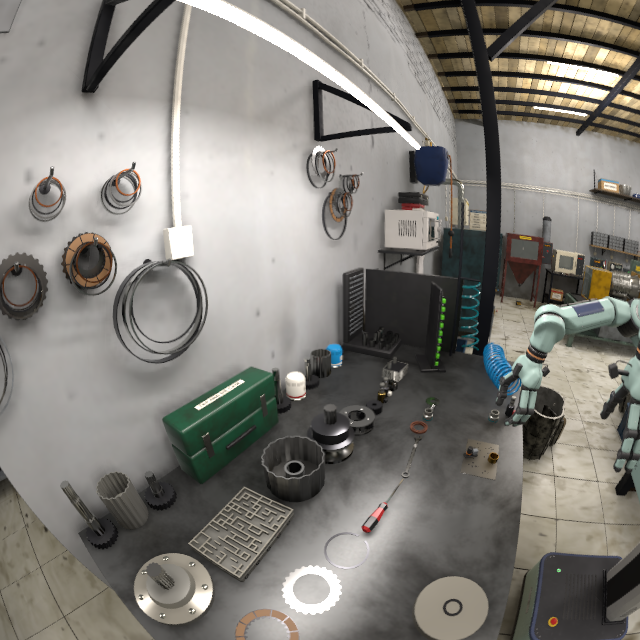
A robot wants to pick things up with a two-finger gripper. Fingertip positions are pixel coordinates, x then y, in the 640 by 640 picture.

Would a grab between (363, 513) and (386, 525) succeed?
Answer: Yes

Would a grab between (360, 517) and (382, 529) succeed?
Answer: Yes

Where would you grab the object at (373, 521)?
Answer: [[369, 508], [389, 518]]

